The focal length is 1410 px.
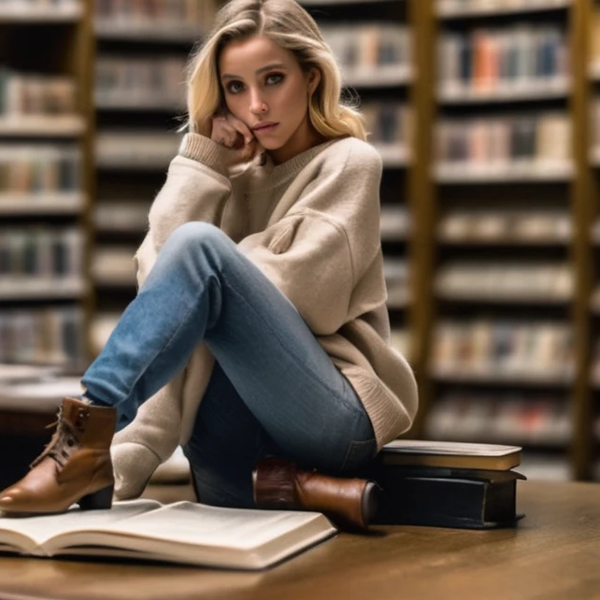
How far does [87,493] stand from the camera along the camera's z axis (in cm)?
161

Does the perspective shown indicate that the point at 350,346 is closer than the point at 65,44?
Yes

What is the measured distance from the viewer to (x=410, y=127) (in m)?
5.59

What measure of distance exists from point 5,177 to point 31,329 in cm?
63

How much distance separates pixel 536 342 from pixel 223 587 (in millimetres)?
4271

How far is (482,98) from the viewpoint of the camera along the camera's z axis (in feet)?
18.0

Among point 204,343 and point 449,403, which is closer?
point 204,343

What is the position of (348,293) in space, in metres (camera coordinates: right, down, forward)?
(0.06, -0.01, 1.79)

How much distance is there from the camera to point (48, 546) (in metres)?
1.45

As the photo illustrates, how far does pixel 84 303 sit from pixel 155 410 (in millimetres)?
4163

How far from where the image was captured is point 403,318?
579cm

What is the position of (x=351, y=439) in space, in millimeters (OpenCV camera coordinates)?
(64, 172, 1756)

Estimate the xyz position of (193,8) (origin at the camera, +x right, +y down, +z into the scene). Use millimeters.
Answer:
(-479, -1315, 6330)

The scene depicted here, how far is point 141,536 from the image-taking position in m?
1.42

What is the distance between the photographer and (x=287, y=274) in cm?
174

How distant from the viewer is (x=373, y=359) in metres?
1.85

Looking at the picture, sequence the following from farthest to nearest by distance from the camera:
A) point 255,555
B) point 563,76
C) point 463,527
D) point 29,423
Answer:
point 563,76
point 29,423
point 463,527
point 255,555

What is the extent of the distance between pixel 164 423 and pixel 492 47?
3964mm

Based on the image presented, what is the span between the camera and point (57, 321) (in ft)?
19.1

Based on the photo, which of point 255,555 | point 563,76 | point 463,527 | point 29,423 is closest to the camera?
point 255,555

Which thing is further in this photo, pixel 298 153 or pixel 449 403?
pixel 449 403

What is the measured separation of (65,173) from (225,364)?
13.9ft

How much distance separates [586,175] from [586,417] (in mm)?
893
